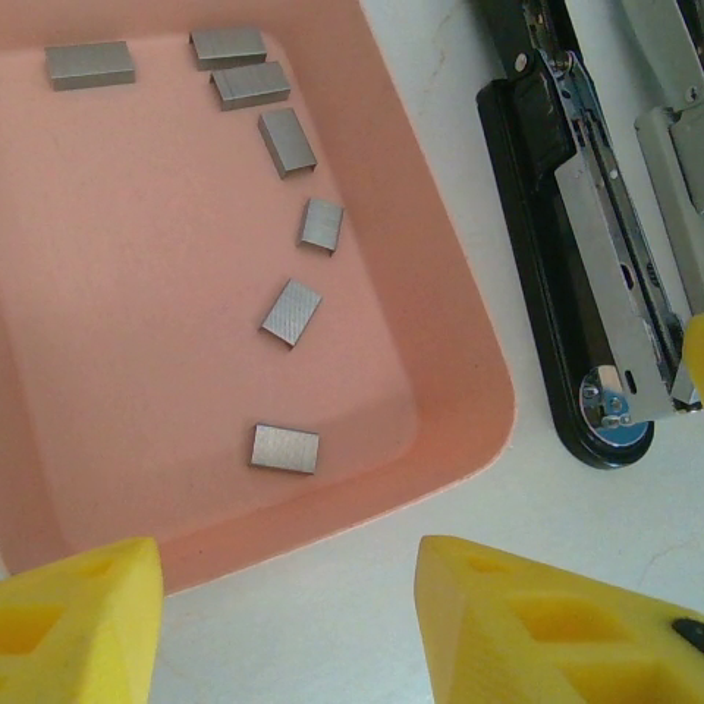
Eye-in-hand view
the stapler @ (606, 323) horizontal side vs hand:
right
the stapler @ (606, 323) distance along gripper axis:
11 cm
